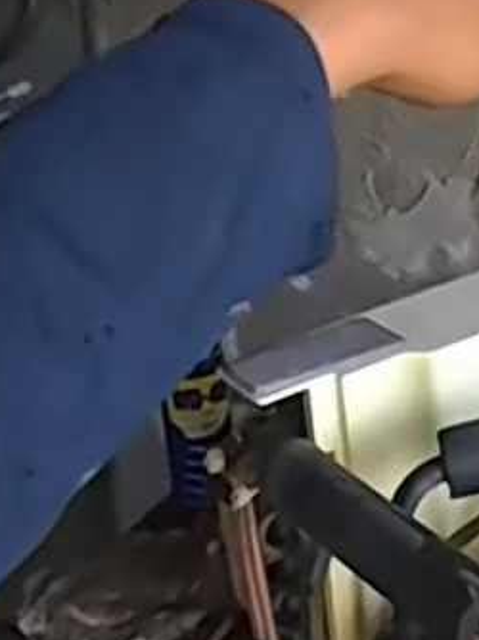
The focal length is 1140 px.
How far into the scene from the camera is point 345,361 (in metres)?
0.42

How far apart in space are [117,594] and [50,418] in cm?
54.4

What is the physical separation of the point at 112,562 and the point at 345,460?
0.46 metres

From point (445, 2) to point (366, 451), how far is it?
17.3 centimetres

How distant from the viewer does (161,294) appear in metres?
0.32

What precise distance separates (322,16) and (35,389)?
0.14 m

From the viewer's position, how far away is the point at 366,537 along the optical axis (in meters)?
0.34

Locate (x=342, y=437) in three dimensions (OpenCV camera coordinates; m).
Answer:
(0.039, 0.044, 0.435)

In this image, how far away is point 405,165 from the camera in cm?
142.8

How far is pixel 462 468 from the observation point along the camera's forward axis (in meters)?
0.38

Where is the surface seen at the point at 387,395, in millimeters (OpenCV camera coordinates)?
(56, 28, 432)

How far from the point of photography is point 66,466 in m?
0.32

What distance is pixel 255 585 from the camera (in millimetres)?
464

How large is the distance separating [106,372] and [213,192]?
0.06m

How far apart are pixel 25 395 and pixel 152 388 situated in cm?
5.3

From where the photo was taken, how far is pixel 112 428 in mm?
331

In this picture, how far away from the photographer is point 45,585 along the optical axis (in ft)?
2.76

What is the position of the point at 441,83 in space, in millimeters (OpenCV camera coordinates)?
(68, -80, 377)

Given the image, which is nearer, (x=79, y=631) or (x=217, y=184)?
(x=217, y=184)
